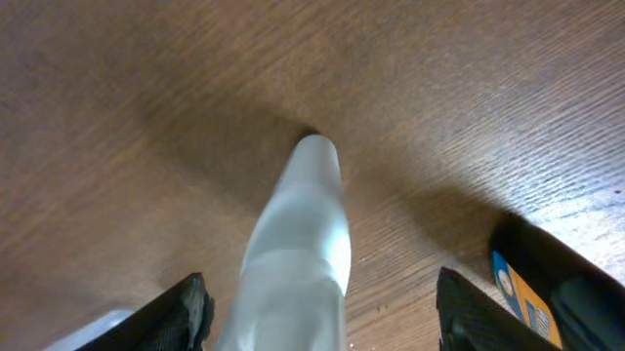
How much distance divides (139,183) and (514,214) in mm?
221

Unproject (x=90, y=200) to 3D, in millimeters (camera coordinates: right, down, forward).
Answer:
(-136, 16, 195)

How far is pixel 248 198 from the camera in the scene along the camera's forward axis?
0.188m

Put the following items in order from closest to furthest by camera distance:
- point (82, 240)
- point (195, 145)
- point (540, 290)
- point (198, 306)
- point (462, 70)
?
point (198, 306)
point (540, 290)
point (462, 70)
point (195, 145)
point (82, 240)

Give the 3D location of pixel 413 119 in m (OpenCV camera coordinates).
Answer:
(0.055, -0.029, 0.169)

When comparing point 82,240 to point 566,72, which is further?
point 82,240

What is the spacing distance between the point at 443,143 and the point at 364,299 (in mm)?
110

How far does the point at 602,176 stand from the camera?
17.2 centimetres

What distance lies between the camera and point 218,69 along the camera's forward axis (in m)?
0.167

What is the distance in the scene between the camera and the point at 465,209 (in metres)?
0.182

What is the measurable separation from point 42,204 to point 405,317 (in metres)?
0.244

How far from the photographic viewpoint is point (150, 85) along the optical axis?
172 mm

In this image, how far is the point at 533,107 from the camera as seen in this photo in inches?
6.43

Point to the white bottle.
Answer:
[299, 243]

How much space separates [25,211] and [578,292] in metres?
0.302

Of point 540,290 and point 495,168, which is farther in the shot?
point 495,168

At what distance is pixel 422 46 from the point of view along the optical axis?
15.8 cm

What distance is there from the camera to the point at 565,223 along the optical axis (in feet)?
0.595
